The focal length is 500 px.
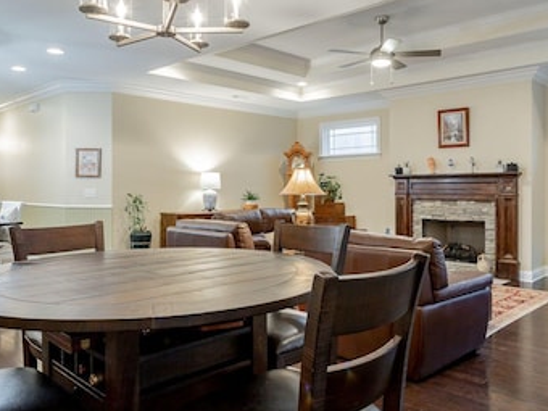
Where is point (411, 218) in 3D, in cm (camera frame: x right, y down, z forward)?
(200, 18, 716)

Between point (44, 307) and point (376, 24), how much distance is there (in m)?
5.31

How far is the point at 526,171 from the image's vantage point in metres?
6.13

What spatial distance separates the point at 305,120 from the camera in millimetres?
9398

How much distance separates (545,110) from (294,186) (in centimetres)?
342

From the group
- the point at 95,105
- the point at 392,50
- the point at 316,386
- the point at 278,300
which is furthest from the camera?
the point at 95,105

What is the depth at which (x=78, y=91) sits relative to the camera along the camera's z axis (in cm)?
684

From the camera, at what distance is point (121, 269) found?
1901 mm

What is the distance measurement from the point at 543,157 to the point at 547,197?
0.53m

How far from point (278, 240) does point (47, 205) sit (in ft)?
19.0

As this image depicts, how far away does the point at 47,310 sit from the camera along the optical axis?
1268 millimetres

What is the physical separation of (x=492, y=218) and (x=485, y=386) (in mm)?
3854

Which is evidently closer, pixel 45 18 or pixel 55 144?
pixel 45 18

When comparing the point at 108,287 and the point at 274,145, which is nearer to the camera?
the point at 108,287

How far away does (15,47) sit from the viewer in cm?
514

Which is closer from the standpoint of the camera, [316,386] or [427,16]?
[316,386]

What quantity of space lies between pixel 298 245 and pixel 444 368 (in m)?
1.61

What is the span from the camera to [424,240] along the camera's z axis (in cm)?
307

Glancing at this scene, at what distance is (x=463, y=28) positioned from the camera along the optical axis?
5.89 metres

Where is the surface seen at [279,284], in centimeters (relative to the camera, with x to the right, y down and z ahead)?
(2, 25, 158)

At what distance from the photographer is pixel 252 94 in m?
7.74

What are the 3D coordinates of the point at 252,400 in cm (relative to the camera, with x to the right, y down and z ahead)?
(-6, 54, 139)

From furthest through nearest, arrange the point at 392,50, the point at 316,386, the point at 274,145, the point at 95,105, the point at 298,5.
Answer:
the point at 274,145
the point at 95,105
the point at 392,50
the point at 298,5
the point at 316,386
